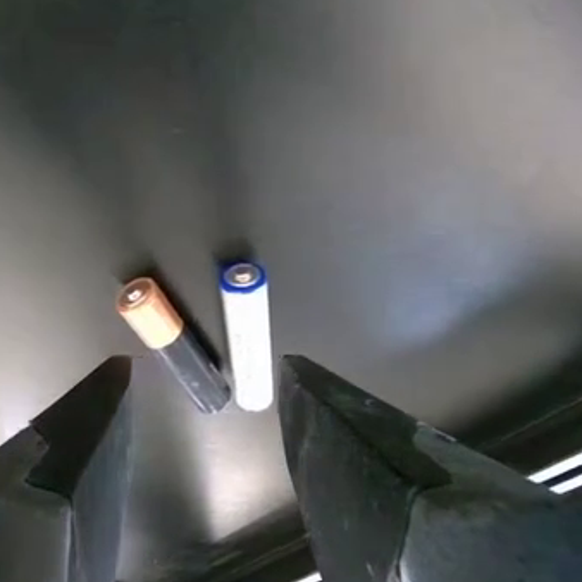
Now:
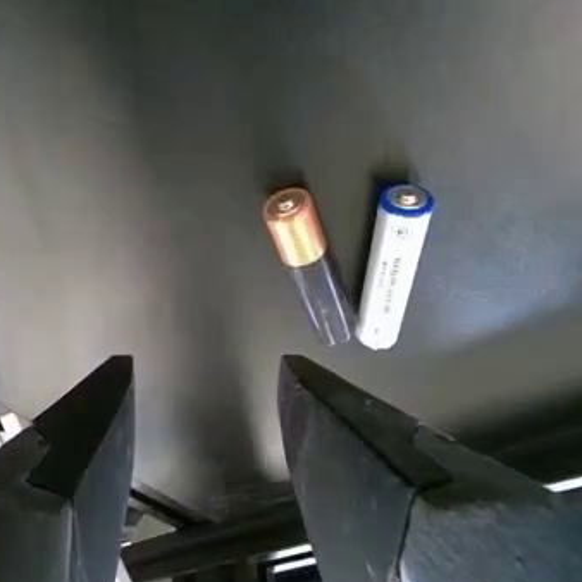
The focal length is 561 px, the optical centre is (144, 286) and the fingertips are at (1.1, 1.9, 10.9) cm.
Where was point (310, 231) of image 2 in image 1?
[163, 315]
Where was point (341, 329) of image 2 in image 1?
[217, 397]
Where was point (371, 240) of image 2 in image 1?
[223, 315]
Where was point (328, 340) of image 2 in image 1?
[208, 409]
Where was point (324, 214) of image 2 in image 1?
[179, 295]
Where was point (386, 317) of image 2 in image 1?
[251, 382]
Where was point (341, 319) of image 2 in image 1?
[215, 388]
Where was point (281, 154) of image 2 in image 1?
[126, 248]
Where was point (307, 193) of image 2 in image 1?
[152, 281]
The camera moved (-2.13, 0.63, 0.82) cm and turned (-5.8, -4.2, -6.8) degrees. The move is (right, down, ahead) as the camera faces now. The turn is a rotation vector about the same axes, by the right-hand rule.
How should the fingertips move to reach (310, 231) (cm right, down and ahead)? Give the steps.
Match in image 1: (163, 315)
Lens distortion: small
With the camera's turn undone = (163, 315) rotated by (5.8, 4.2, 6.8) degrees = (204, 263)
Shift in x = 204 - 310 = -106 px
Pixels from centre = 204 - 144 = 60 px
Depth = (focal length × move right - pixels from centre × move ahead) / shift = (561 × (-2.13) - 60 × 0.82) / (-106) = (-1194.93 - 49.2) / (-106) = -1244.13 / (-106) = 11.7 cm
Right of the camera = (x - centre x) × depth / focal length = (310 - 144) × 11.7 / 561 = 3.5 cm
Down from the camera = (y - centre y) × depth / focal length = (231 - 286) × 11.7 / 561 = -1.1 cm
From the fingertips = (right, down, depth) - fingertips = (3.5, -1.1, 11.7) - (1.1, 1.9, 10.9) = (2.4, -3.0, 0.8) cm
Between the fingers? no
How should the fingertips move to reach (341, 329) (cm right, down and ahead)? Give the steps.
Match in image 1: (217, 397)
Lens distortion: small
With the camera's turn undone = (217, 397) rotated by (5.8, 4.2, 6.8) degrees = (247, 350)
Shift in x = 247 - 341 = -94 px
Pixels from centre = 247 - 144 = 103 px
Depth = (focal length × move right - pixels from centre × move ahead) / shift = (561 × (-2.13) - 103 × 0.82) / (-94) = (-1194.93 - 84.46) / (-94) = -1279.39 / (-94) = 13.6 cm
Right of the camera = (x - centre x) × depth / focal length = (341 - 144) × 13.6 / 561 = 4.8 cm
Down from the camera = (y - centre y) × depth / focal length = (329 - 286) × 13.6 / 561 = 1.0 cm
From the fingertips = (right, down, depth) - fingertips = (4.8, 1.0, 13.6) - (1.1, 1.9, 10.9) = (3.7, -0.9, 2.7) cm
Between the fingers? no
